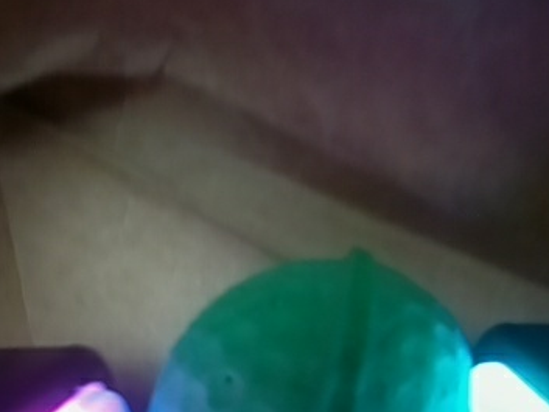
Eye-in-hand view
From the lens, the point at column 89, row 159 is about 83 mm away.
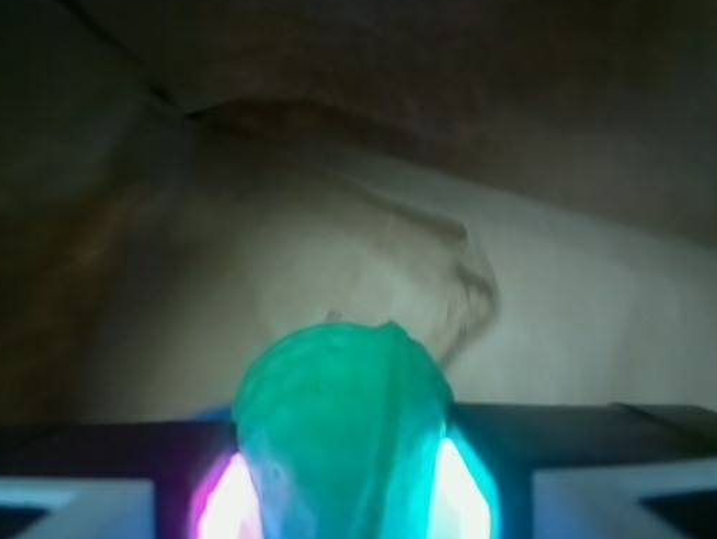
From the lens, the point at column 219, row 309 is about 127 mm away.
